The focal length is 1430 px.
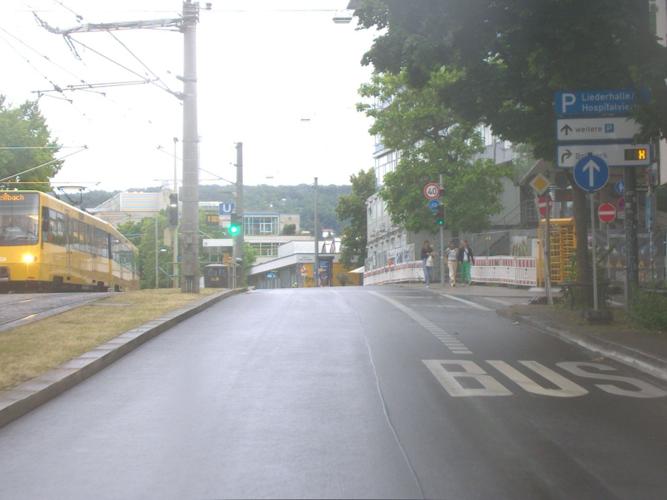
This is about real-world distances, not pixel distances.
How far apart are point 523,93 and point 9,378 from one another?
19.2 meters

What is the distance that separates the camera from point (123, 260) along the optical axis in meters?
66.6

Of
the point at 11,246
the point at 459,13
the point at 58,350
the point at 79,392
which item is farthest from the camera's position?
the point at 11,246

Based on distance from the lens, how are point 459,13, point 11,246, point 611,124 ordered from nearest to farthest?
point 459,13
point 611,124
point 11,246

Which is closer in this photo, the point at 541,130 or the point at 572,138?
the point at 572,138

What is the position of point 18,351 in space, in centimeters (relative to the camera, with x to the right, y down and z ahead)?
(-342, 109, 1548)

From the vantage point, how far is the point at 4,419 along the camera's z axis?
10815 mm

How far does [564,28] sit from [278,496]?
42.1 feet

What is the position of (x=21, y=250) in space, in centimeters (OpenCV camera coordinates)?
(-1031, 1, 4705)

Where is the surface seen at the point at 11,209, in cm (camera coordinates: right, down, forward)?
(-1182, -148, 5232)

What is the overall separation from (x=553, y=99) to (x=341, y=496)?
25.0m

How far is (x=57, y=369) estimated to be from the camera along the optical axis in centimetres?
1362

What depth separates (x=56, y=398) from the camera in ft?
40.6

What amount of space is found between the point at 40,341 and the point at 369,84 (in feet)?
176

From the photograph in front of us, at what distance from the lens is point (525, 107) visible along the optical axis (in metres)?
29.1

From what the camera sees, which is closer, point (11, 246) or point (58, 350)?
point (58, 350)

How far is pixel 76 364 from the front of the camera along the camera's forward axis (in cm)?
1451

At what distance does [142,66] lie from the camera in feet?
123

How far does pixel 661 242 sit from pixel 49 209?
2603 centimetres

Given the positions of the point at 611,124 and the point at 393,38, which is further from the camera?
the point at 393,38

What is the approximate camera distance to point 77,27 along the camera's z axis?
3747 centimetres

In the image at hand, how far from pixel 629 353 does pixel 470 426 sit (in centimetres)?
672

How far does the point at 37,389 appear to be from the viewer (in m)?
12.1
